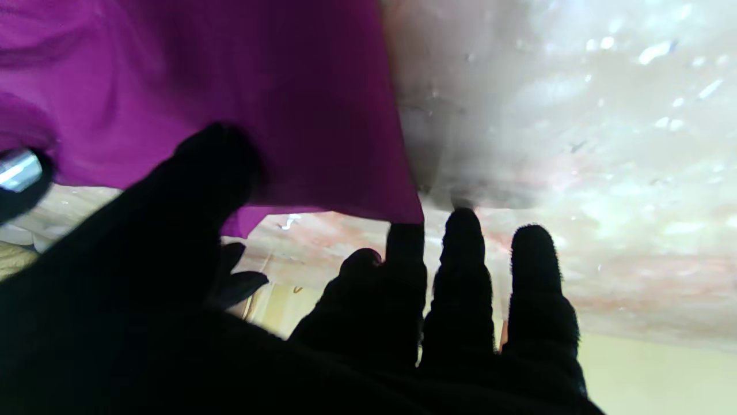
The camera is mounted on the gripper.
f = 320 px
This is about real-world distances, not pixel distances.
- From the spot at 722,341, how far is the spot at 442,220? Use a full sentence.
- In the real scene, the spot at 722,341 and the spot at 442,220 are separated by 29.2 cm, point to point.
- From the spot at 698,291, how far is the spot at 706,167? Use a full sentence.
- In the real scene, the spot at 698,291 and the spot at 706,167 are separated by 13.7 cm, point to point.
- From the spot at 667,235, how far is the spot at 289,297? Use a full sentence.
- In the real scene, the spot at 667,235 and the spot at 289,297 are separated by 53.1 cm, point to point.
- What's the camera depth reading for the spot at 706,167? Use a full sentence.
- The estimated depth of the spot at 706,167 from the camera is 10.5 cm.
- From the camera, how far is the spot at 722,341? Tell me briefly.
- The spot at 722,341 is at a depth of 26.2 cm.
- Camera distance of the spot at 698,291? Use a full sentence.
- The spot at 698,291 appears at a camera distance of 18.9 cm.
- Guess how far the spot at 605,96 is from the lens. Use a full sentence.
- Measured from the camera, the spot at 605,96 is 9.2 cm away.
